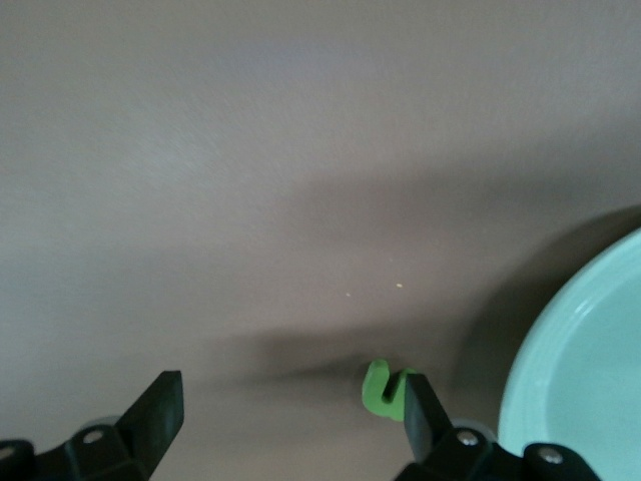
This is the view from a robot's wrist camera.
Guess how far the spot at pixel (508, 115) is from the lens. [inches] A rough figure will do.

approximately 6 in

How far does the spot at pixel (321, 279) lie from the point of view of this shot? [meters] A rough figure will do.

approximately 0.18 m

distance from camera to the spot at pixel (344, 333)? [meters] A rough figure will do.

approximately 0.18 m

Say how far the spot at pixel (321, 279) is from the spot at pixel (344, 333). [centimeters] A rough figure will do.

approximately 3 cm

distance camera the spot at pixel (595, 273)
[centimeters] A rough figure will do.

approximately 14 cm

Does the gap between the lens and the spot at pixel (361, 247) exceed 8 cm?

yes

